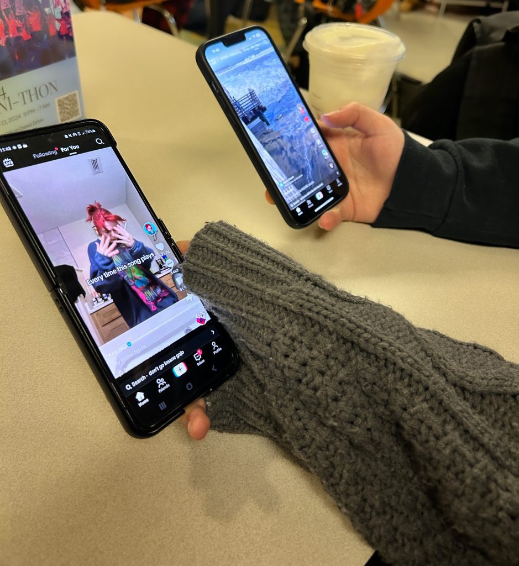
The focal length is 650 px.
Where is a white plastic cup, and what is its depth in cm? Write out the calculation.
Location: (350, 64)
Opposite edges: (308, 86), (400, 40)
Apparent span = √((400 - 308)² + (86 - 40)²) = 103 px
True span ≈ 9.2 cm
Distance = focal length × true span / apparent span = 650 × 9.2 / 103 = 58.1 cm
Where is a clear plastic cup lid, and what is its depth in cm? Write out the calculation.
Location: (354, 42)
Opposite edges: (305, 38), (404, 47)
Apparent span = √((404 - 305)² + (47 - 38)²) = 99 px
True span ≈ 8.9 cm
Distance = focal length × true span / apparent span = 650 × 8.9 / 99 = 58.4 cm
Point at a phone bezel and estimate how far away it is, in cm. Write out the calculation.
Location: (244, 136)
Opposite edges: (215, 37), (314, 220)
Apparent span = √((314 - 215)² + (220 - 37)²) = 208 px
True span ≈ 15.0 cm
Distance = focal length × true span / apparent span = 650 × 15.0 / 208 = 46.9 cm
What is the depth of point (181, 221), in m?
0.483
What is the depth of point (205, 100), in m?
0.611
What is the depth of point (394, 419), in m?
0.362
